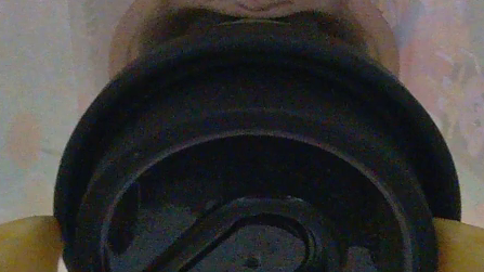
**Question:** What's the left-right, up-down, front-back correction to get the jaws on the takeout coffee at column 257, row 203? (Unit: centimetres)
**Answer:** right 0.3, up 1.4, back 0.4

